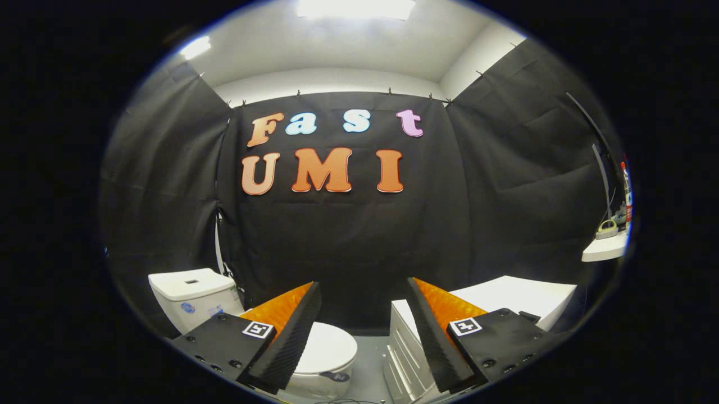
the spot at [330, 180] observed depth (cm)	114.5
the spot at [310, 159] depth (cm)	115.9
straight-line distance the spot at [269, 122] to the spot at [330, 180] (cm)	82.1
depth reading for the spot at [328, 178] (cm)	114.8
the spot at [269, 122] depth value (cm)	119.9
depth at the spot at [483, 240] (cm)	105.1
